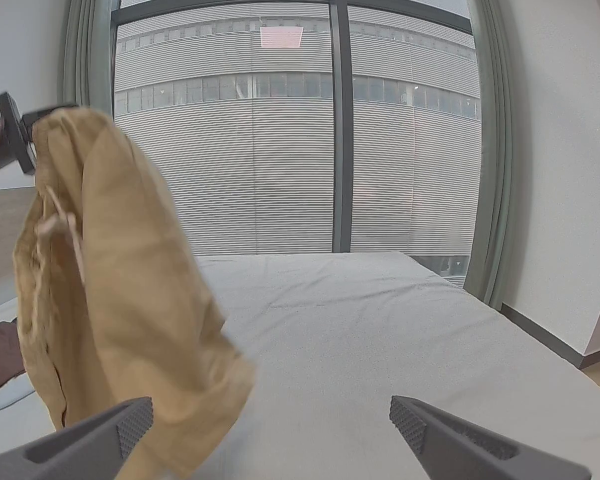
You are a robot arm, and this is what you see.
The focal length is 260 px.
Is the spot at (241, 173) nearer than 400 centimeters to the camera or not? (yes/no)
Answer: Yes.
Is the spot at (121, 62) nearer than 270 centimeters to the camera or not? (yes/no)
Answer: Yes.
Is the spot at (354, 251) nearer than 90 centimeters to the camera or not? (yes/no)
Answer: No.
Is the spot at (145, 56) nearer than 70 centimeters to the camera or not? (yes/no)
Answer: No.
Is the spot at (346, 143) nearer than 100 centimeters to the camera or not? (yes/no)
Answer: No.
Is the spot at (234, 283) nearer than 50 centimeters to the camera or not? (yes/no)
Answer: No.
